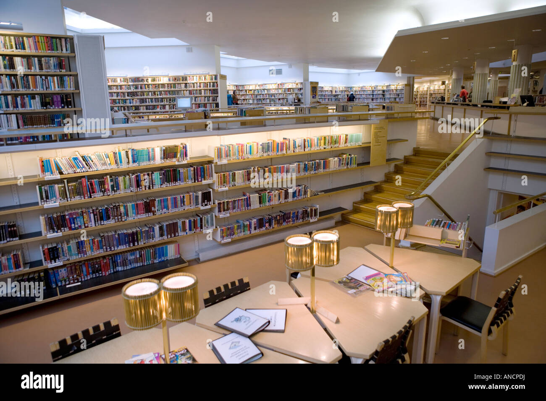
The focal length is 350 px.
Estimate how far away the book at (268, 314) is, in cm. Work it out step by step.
Endpoints: (246, 309), (287, 310)
Real span: about 31.8 cm
Span in pixels = sqrt((287 - 246)^2 + (310 - 309)^2) = 41 px
Distance = focal length * real span / span in pixels = 350 * 31.8 / 41 = 271.5 cm
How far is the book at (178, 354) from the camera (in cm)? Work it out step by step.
Endpoints: (160, 357), (195, 358)
Real span: about 22.4 cm
Span in pixels = sqrt((195 - 160)^2 + (358 - 357)^2) = 35 px
Distance = focal length * real span / span in pixels = 350 * 22.4 / 35 = 224.0 cm
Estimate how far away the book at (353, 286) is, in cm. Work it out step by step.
Endpoints: (334, 281), (371, 289)
Real span: about 35.3 cm
Span in pixels = sqrt((371 - 334)^2 + (289 - 281)^2) = 38 px
Distance = focal length * real span / span in pixels = 350 * 35.3 / 38 = 325.1 cm
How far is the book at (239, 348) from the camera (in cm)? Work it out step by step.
Endpoints: (211, 349), (259, 349)
Real span: about 32.2 cm
Span in pixels = 259 - 211 = 48 px
Distance = focal length * real span / span in pixels = 350 * 32.2 / 48 = 234.8 cm
